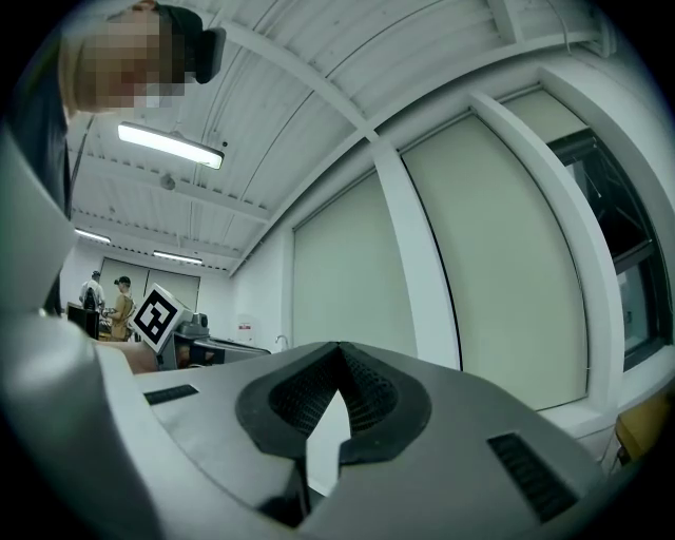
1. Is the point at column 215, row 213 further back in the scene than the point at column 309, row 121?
Yes
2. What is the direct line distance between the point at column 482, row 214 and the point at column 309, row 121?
1660 millimeters
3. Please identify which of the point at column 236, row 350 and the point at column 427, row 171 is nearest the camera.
The point at column 236, row 350
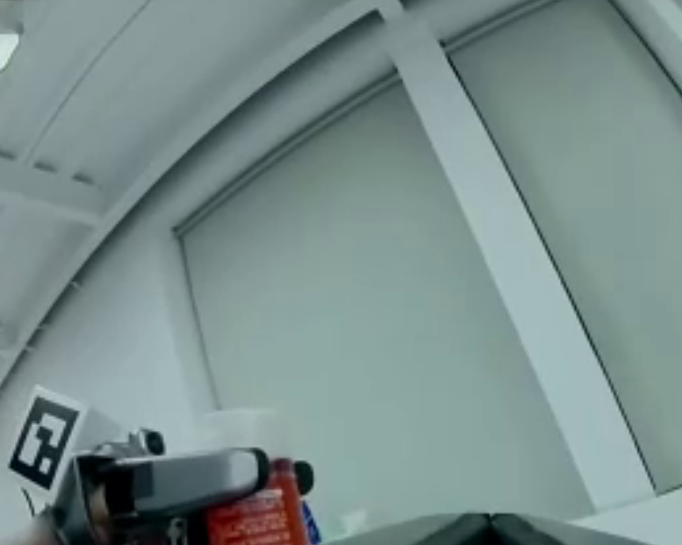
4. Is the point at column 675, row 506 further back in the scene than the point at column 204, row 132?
No
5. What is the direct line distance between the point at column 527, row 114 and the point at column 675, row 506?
1555 millimeters
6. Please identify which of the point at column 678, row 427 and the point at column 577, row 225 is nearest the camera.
The point at column 678, row 427
